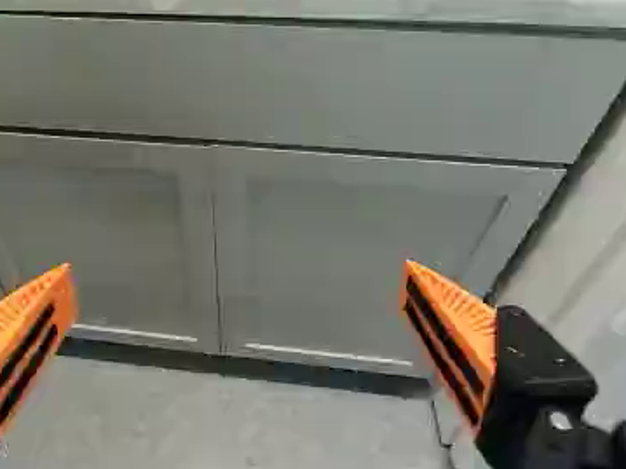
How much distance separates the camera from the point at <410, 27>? 43 cm.
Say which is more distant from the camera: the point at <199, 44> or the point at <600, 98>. The point at <600, 98>.
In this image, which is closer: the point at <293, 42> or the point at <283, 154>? The point at <293, 42>.
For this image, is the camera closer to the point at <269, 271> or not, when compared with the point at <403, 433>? Yep.
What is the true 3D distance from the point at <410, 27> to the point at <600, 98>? 23 cm.
